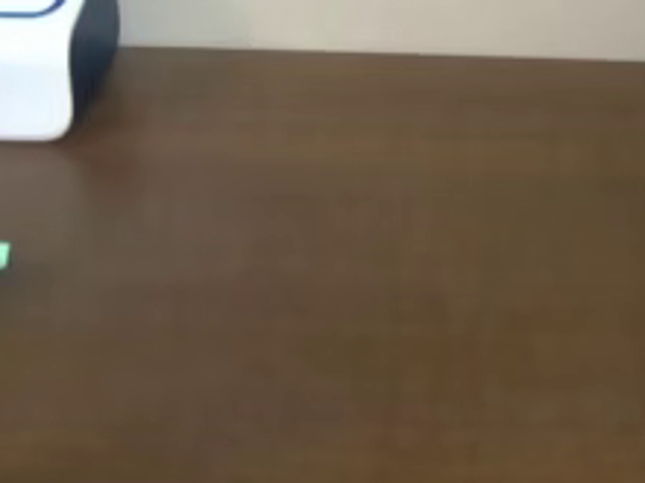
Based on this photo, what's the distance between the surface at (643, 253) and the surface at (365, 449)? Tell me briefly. 172 millimetres or so.
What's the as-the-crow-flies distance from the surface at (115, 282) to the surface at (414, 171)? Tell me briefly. About 163 millimetres, straight-line.
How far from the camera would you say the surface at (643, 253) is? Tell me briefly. Depth: 426 millimetres.
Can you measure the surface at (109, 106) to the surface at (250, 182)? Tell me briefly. approx 128 millimetres
